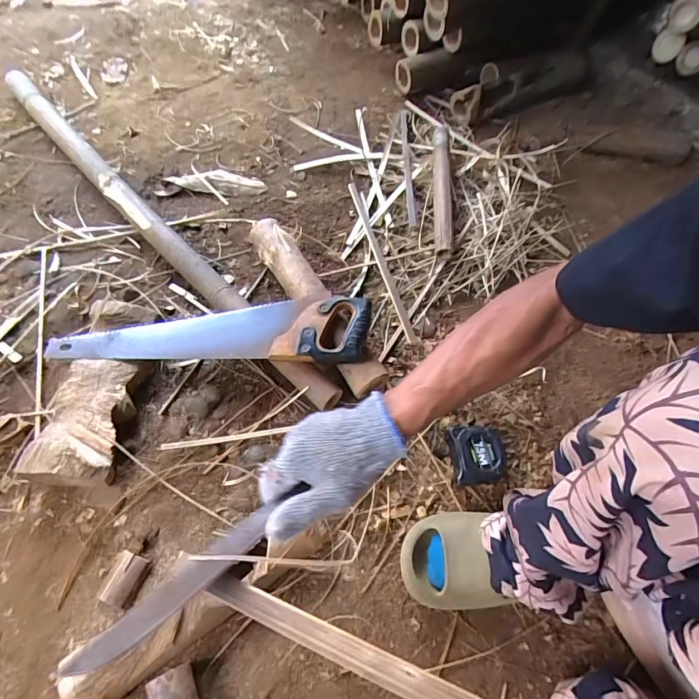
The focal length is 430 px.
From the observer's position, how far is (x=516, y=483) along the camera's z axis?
2.093 ft

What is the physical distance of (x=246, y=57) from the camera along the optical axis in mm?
1185

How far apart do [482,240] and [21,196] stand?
0.951 m

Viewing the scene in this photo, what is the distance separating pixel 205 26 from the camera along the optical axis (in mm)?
1224

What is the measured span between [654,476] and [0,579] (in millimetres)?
716

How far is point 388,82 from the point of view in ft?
3.910

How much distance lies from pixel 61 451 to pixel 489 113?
1176mm

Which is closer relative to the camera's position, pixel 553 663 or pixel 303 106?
pixel 553 663

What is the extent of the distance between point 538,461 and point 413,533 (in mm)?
235

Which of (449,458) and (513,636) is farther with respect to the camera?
(449,458)

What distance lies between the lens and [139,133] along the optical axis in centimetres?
100.0

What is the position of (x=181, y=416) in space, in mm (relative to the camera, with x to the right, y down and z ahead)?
(-256, 102, 650)

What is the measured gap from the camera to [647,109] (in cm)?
114.9

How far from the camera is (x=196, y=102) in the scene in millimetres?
1032

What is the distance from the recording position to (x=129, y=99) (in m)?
1.060

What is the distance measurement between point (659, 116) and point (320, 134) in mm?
915

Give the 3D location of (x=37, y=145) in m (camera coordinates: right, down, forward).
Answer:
(-0.704, -0.460, 0.959)

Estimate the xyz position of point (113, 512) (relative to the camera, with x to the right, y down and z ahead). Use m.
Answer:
(-0.322, 0.222, 0.579)

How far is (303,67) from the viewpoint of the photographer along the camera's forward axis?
1.176 meters

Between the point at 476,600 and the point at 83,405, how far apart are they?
0.596 metres

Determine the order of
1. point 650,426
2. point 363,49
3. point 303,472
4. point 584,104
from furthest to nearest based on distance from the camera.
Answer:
point 363,49, point 584,104, point 303,472, point 650,426

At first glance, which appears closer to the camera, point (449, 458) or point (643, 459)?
point (643, 459)

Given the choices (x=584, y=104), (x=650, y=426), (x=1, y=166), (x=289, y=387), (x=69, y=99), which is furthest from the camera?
(x=584, y=104)
